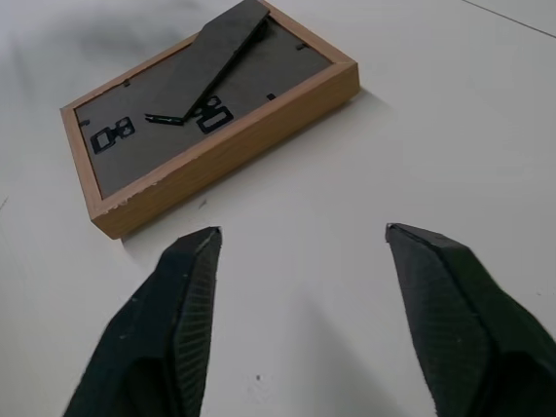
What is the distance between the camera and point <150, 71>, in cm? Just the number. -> 25.3
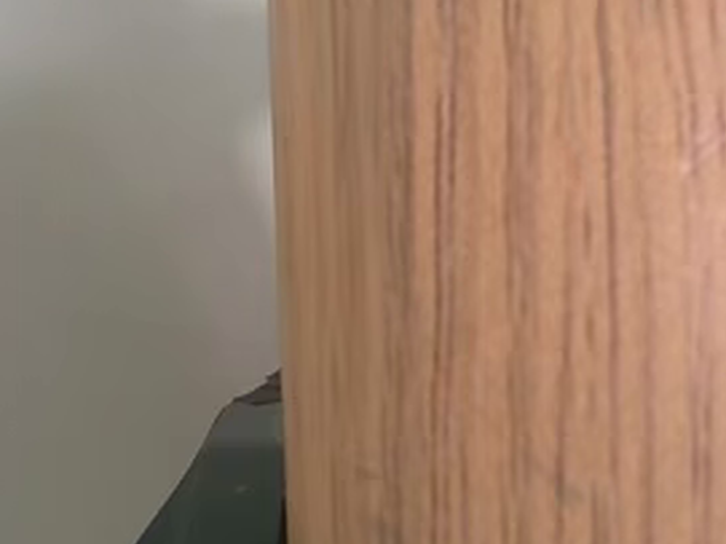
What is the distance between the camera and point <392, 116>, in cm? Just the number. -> 5.7
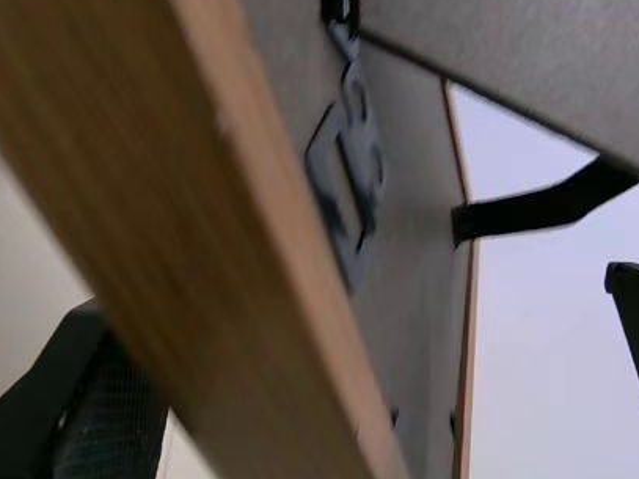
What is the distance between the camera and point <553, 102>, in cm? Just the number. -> 9.6
